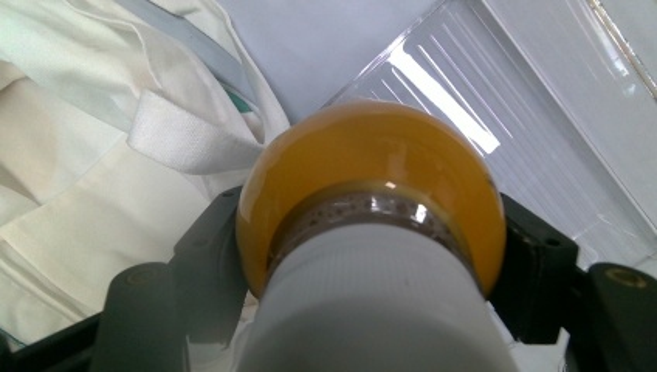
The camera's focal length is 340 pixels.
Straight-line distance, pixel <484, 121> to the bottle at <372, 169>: 20.5 centimeters.
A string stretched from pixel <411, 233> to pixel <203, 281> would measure 4.5 centimeters.
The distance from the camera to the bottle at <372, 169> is 7.2 centimeters.
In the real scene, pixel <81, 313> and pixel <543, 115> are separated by 35.7 centimeters, point to point.
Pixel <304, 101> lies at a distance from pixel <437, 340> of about 21.7 centimeters.
